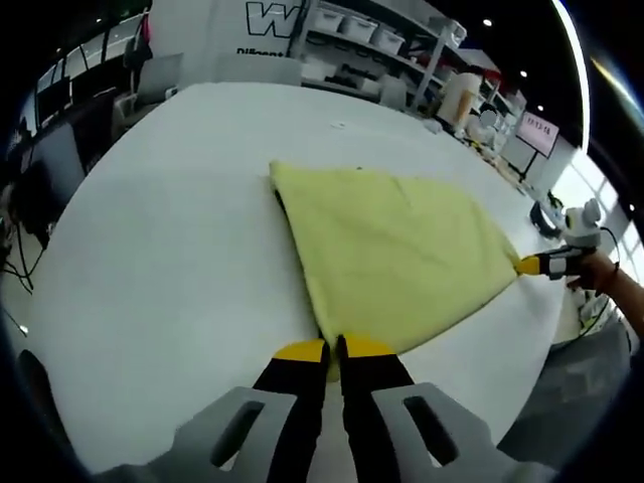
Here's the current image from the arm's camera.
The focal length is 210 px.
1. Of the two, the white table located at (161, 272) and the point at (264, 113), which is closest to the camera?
the white table located at (161, 272)
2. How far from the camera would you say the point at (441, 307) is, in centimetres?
16.1 centimetres
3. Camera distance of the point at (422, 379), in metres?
0.119 metres
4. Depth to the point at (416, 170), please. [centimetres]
37.4 centimetres
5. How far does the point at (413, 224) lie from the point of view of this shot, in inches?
8.9 inches
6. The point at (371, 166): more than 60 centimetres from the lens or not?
no
